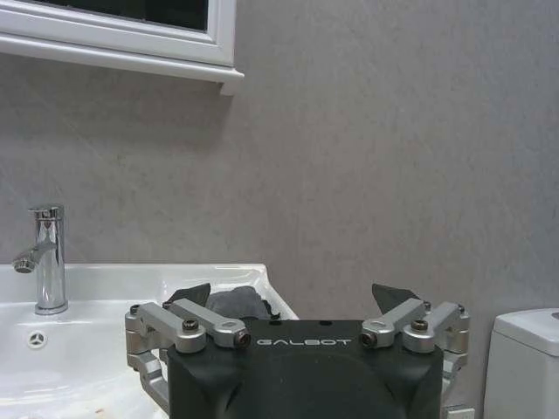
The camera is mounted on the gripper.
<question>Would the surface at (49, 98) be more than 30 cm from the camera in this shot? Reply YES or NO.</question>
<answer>YES</answer>
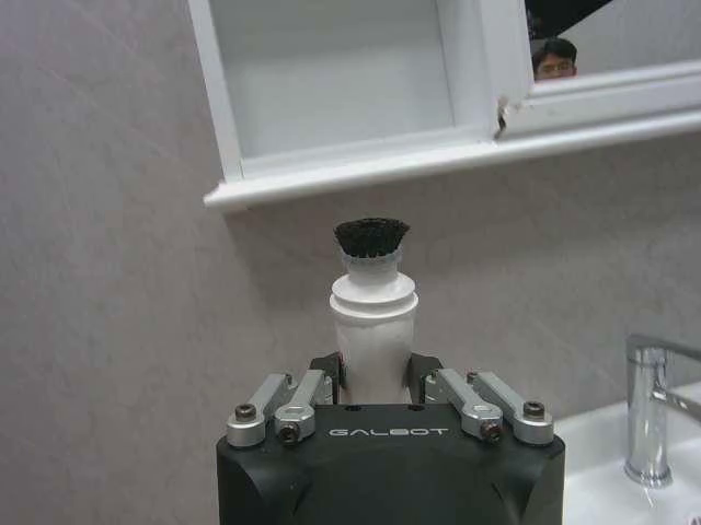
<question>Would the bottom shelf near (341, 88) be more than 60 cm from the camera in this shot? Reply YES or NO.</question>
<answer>NO</answer>
